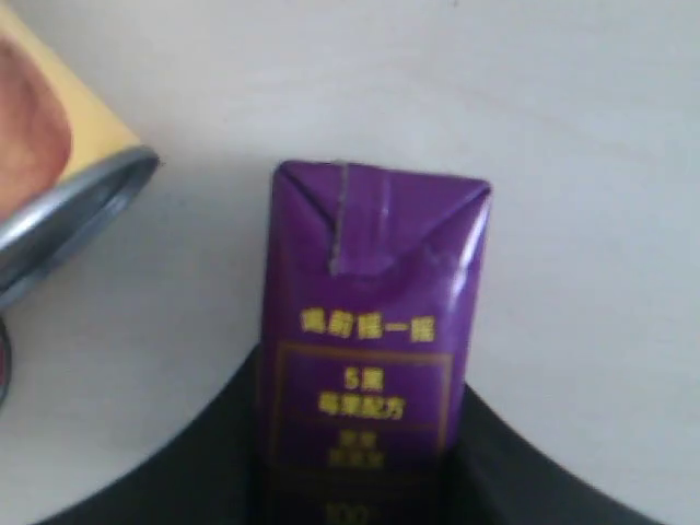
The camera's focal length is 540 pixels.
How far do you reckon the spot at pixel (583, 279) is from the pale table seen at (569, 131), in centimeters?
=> 3.3cm
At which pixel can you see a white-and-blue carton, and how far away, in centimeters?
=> Not in view
